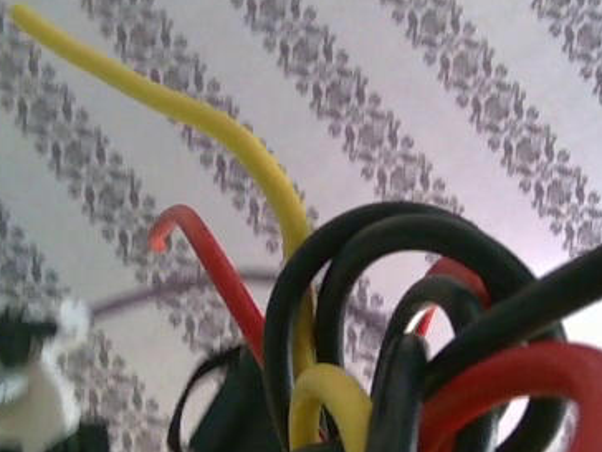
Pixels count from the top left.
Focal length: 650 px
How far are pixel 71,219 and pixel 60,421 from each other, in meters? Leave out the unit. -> 0.503
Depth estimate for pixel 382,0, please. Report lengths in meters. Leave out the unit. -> 0.741
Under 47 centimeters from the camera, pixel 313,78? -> nope
